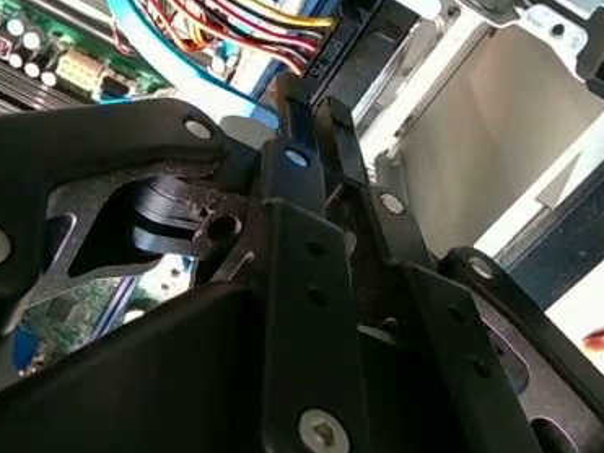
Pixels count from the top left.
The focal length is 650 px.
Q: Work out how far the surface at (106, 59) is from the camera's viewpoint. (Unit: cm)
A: 31.7 centimetres.
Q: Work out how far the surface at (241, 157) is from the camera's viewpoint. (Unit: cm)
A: 11.9 centimetres.
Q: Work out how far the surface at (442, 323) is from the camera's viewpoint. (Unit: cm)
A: 9.4 centimetres.
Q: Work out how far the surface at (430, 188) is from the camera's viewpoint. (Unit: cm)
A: 28.9 centimetres.
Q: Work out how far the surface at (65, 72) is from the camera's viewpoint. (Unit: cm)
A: 31.0 centimetres.
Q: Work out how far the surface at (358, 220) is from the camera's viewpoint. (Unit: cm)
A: 12.5 centimetres.
